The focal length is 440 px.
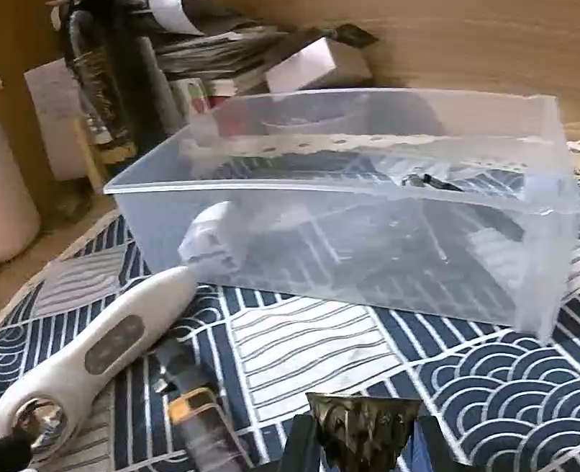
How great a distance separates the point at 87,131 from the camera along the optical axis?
0.449 meters

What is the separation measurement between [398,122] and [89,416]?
0.961 feet

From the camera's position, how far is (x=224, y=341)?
23.2cm

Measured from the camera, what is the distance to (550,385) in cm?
16.4

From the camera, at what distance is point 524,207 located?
0.157 metres

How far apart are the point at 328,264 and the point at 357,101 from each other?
0.532ft

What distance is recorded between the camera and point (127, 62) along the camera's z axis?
1.246ft

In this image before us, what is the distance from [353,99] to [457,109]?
7.8cm

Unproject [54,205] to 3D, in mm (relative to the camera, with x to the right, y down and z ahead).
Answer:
(-291, -50, 495)

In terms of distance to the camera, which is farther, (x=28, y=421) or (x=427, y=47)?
(x=427, y=47)

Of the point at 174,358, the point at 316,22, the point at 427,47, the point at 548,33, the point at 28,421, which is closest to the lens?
the point at 28,421

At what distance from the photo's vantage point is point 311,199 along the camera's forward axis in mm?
202

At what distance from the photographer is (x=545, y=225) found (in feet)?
0.508

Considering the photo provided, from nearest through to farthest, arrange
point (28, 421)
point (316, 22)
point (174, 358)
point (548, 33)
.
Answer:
point (28, 421) < point (174, 358) < point (548, 33) < point (316, 22)

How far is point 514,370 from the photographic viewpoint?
6.90 inches

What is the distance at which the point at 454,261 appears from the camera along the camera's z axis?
0.619 feet

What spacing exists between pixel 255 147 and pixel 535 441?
1.084 feet

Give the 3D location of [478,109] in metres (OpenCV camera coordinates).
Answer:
(0.130, -0.096, 0.291)

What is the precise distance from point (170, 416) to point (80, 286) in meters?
0.171

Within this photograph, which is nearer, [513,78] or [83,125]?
[513,78]

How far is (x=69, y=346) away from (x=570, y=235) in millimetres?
244

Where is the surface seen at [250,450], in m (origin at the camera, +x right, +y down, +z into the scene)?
(-0.019, 0.089, 0.172)
